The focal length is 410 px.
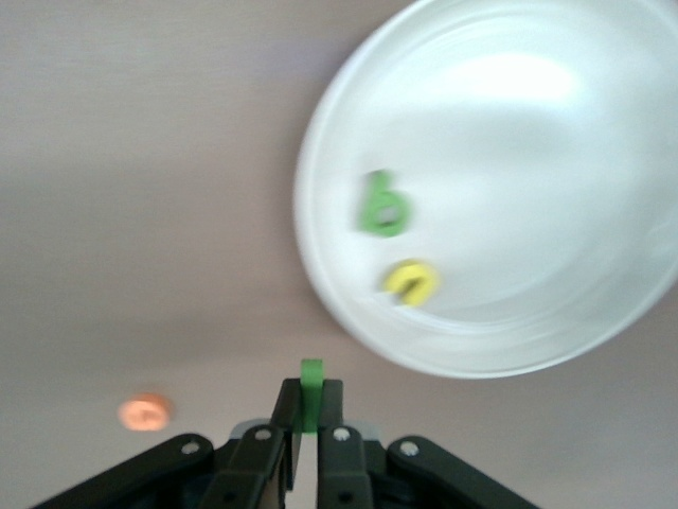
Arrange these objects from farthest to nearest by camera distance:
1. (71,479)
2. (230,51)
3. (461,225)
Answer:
1. (71,479)
2. (461,225)
3. (230,51)

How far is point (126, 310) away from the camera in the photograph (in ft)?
0.796

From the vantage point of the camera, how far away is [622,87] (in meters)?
0.191

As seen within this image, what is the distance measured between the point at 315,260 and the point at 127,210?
0.350 feet

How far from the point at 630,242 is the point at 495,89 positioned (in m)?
0.112

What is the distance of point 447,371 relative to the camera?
23.2cm

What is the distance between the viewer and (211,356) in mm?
255

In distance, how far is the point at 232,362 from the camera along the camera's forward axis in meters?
0.257

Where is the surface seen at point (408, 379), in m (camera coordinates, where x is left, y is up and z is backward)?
(-0.043, -0.079, -0.263)

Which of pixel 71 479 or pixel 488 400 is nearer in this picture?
pixel 488 400

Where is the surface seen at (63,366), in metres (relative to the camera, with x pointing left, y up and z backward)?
(0.177, -0.070, -0.257)

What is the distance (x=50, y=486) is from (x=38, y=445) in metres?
0.039

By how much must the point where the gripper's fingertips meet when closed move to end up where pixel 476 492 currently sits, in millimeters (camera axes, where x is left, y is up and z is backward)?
(-42, 5, 70)

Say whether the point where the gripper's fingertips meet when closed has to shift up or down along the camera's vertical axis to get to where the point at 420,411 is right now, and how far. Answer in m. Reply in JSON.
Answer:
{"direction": "down", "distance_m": 0.044}

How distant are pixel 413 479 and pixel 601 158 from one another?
190 millimetres

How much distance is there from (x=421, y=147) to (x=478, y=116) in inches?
1.24

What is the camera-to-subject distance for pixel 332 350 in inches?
10.03

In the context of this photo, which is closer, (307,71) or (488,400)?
(307,71)

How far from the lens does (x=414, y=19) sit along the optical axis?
170 millimetres

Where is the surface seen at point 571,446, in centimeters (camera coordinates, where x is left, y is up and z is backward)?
(-16.2, -13.4, -28.6)

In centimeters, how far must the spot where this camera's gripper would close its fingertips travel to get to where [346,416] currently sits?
12.2

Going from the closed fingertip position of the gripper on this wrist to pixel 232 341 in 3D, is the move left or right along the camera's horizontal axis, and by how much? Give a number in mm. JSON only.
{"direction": "left", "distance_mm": 56}

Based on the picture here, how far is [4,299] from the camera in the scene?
0.239 meters

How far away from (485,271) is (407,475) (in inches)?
6.01

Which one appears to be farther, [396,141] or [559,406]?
[559,406]

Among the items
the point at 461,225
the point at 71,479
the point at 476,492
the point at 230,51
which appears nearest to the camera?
the point at 476,492

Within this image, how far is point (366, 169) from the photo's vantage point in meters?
0.209
